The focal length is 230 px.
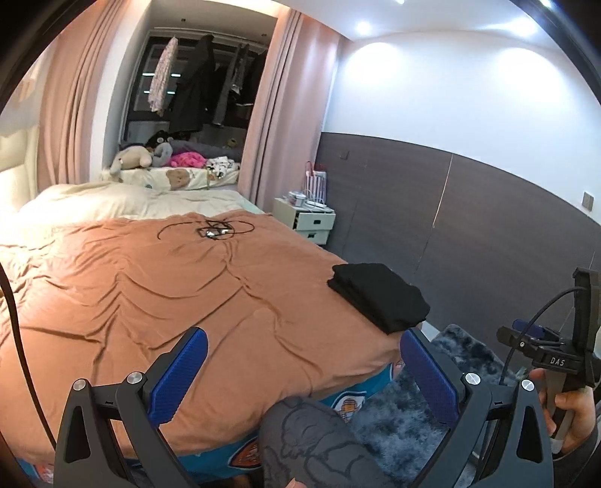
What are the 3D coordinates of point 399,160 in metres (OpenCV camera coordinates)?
(0.680, -0.676, 1.400)

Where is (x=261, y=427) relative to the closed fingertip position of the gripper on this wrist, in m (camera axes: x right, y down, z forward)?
(-0.063, 0.236, 0.158)

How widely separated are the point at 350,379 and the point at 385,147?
61.67 inches

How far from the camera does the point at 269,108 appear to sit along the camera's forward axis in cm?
147.0

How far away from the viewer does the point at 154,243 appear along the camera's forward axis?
0.74 meters

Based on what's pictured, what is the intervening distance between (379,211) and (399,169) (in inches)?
13.80

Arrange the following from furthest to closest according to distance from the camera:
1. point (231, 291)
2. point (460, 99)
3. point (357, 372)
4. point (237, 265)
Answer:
point (460, 99), point (237, 265), point (231, 291), point (357, 372)

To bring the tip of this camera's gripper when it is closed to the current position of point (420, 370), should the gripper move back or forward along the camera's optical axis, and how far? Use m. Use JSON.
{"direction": "back", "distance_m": 0.041}

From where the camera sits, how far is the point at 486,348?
38.38 inches

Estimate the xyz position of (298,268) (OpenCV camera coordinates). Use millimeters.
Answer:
(-13, 39, 818)

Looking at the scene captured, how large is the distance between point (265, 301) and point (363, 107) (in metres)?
1.75

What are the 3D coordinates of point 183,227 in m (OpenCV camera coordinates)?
(-0.516, -0.130, 0.907)

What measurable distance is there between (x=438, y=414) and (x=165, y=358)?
0.387ft

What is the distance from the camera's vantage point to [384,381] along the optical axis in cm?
58.3

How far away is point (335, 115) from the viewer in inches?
70.11

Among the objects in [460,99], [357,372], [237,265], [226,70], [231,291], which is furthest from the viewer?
[226,70]

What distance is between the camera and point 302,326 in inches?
21.41

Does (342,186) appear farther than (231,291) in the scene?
Yes

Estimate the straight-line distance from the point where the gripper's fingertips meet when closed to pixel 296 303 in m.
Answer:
0.50

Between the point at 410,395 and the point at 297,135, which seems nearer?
the point at 410,395

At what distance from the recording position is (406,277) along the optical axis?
4.845 ft

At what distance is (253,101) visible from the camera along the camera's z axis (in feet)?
5.27

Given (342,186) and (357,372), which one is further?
(342,186)

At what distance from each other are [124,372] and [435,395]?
0.45 m

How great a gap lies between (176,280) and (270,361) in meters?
0.37

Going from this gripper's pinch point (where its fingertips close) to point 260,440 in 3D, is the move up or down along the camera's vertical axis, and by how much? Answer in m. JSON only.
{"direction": "down", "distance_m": 0.250}

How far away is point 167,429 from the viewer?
231 millimetres
